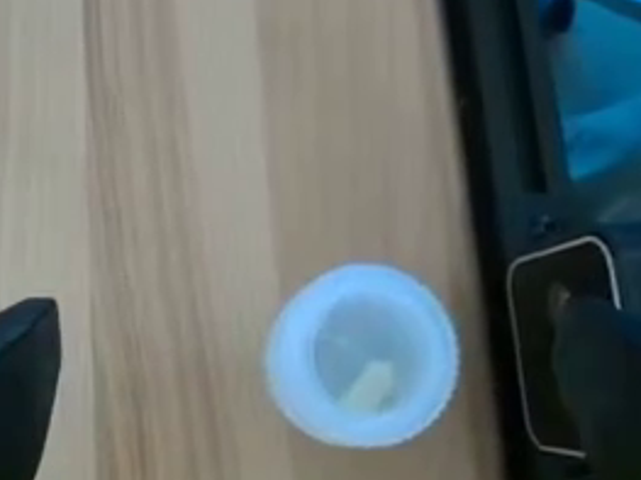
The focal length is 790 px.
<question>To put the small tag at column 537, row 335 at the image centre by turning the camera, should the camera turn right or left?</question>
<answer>right</answer>
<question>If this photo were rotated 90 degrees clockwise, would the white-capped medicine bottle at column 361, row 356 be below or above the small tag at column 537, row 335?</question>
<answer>above</answer>
